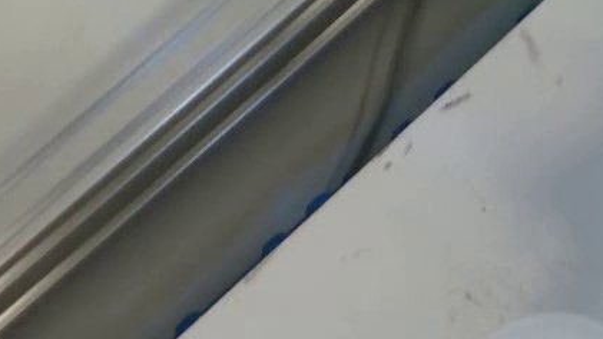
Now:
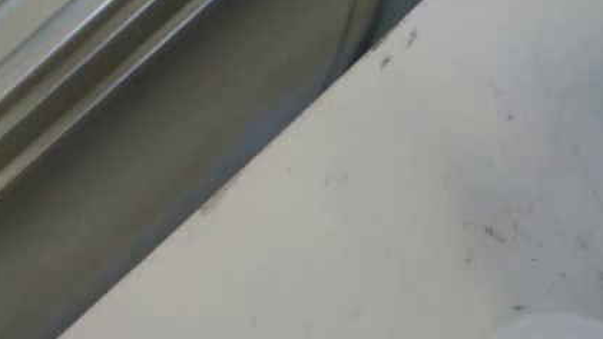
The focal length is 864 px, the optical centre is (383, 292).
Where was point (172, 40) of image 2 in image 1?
[218, 142]
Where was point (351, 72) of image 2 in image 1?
[362, 173]
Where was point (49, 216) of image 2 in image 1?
[106, 282]
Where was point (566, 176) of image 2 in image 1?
[527, 255]
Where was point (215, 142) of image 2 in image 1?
[244, 217]
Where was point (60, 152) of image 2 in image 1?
[125, 232]
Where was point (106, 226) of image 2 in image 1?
[151, 290]
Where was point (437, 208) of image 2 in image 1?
[429, 278]
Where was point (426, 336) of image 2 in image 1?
out of view
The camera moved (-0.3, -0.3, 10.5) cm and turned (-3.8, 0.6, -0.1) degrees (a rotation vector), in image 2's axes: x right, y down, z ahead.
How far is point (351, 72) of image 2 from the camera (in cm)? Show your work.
In image 1: (362, 173)
Lens distortion: small
Without the rotation = (362, 173) rotated by (3.8, -0.6, 0.1) degrees = (353, 114)
Shift in y = 114 - 72 = 42 px
Pixels from centre = 114 - 292 = -178 px
Depth = (focal length × move down - pixels from centre × move ahead) / shift = (864 × (-0.3) - (-178) × 10.5) / 42 = (-259.2 - (-1869)) / 42 = 1609.8 / 42 = 38.3 cm
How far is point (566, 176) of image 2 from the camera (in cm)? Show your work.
In image 1: (527, 255)
Lens distortion: small
Without the rotation = (527, 255) rotated by (3.8, -0.6, 0.1) degrees = (519, 198)
Shift in x = 519 - 566 = -47 px
Pixels from centre = 519 - 383 = 136 px
Depth = (focal length × move right - pixels from centre × move ahead) / shift = (864 × (-0.3) - 136 × 10.5) / (-47) = (-259.2 - 1428) / (-47) = -1687.2 / (-47) = 35.9 cm
